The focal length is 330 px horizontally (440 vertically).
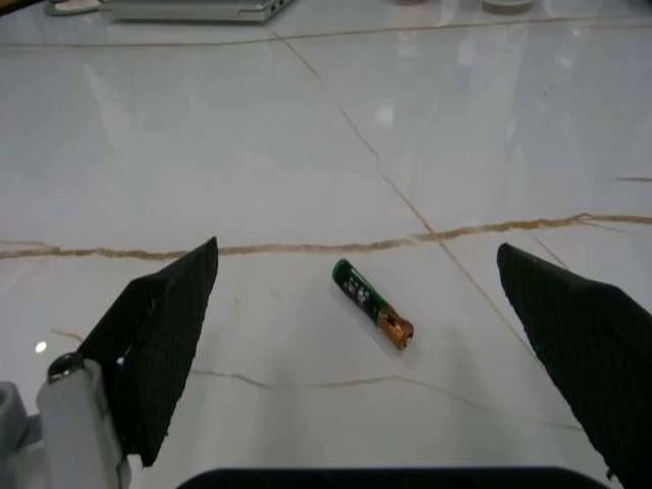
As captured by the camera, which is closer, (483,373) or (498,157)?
(483,373)

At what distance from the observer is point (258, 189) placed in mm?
216

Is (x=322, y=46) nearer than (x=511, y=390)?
No

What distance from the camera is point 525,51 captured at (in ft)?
1.010

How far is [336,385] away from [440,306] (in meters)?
0.055

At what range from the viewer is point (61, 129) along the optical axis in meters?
0.302

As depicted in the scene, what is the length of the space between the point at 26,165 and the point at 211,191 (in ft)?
0.579

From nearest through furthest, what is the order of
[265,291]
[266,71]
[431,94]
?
[265,291], [431,94], [266,71]

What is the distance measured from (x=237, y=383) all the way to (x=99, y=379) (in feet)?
0.241

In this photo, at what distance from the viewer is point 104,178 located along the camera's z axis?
24.3 centimetres

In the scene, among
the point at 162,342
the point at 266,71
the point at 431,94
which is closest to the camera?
the point at 162,342

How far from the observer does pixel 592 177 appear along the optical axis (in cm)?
19.3

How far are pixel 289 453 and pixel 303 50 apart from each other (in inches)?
12.85

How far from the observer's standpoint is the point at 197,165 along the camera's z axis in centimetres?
24.1

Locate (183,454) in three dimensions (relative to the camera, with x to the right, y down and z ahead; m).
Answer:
(-0.052, 0.058, 0.122)

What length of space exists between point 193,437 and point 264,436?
1.09 inches

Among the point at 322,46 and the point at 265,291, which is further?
the point at 322,46

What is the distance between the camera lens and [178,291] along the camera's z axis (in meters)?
0.093

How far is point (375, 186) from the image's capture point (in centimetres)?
20.7

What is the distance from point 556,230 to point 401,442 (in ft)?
0.400

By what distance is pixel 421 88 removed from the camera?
28.1 cm

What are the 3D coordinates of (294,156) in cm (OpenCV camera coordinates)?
(-2.1, -4.9, 23.6)

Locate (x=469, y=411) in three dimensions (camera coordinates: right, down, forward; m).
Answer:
(0.053, 0.045, 0.122)
